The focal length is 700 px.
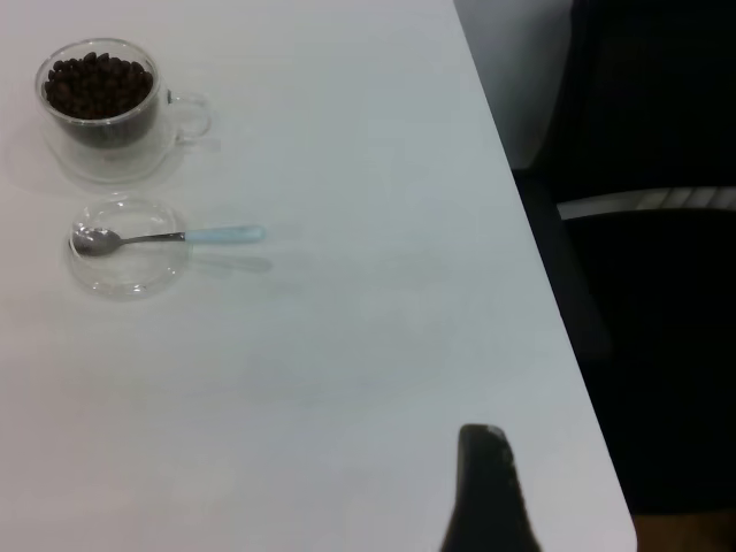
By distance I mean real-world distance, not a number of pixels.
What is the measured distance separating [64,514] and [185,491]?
72 millimetres

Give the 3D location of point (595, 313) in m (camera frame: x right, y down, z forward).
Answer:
(0.242, 0.032, 0.731)

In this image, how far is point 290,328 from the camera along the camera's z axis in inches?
20.13

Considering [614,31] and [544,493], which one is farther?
[614,31]

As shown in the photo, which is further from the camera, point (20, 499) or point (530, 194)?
point (530, 194)

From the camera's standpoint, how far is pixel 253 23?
2.199ft

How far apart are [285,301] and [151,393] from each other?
0.377 feet

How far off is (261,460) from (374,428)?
78mm

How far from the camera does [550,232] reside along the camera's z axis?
0.78 meters

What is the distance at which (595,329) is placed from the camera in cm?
72.1

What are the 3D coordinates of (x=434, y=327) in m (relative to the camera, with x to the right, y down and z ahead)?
(0.054, 0.034, 0.524)

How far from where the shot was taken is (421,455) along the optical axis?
0.47 meters

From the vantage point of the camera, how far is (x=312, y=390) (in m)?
0.49

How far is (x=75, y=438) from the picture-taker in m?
0.46

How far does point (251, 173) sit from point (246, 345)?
0.16 m

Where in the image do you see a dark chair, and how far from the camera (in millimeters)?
(644, 206), 935 millimeters

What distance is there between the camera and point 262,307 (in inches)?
20.37

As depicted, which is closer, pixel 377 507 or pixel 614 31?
pixel 377 507
